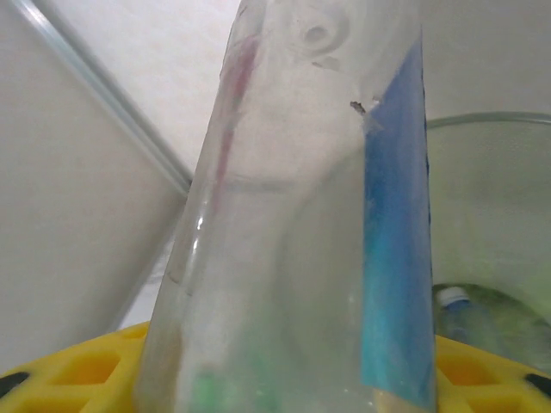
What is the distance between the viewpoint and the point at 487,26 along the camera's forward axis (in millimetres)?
364

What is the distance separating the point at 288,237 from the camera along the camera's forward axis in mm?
75

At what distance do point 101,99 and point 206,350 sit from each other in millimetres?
751

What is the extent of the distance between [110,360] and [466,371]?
74mm

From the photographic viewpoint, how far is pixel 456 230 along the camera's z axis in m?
0.364

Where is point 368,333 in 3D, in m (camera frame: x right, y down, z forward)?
(0.018, 0.024, 0.065)

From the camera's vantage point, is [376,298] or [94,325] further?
[94,325]

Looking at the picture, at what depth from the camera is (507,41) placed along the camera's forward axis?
37.0cm

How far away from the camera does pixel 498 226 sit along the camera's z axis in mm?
337

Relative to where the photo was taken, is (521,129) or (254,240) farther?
(521,129)

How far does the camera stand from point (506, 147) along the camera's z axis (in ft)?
0.884

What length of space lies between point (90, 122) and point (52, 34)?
159mm

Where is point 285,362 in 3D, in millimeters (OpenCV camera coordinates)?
(2, 28, 62)

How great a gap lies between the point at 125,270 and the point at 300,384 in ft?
2.567

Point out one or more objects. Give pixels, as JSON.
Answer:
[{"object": "clear bottle", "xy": [283, 215]}]

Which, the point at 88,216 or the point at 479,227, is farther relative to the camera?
the point at 88,216

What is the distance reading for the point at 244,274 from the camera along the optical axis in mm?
70

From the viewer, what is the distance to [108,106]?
697mm
